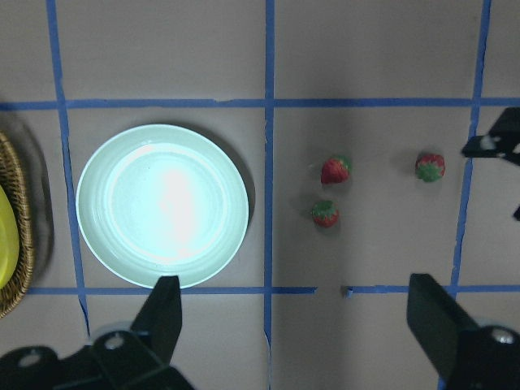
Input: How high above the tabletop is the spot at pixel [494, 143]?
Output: 0.126 m
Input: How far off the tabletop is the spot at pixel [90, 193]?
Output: 0.017 m
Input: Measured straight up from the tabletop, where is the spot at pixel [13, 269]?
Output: 0.035 m
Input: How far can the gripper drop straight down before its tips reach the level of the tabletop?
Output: 0.301 m
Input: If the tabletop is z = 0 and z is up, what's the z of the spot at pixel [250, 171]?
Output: 0.000 m
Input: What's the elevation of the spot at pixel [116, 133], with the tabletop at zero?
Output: 0.000 m
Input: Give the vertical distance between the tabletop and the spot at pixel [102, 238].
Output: 0.016 m
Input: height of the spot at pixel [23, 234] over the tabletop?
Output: 0.034 m
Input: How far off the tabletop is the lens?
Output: 0.448 m
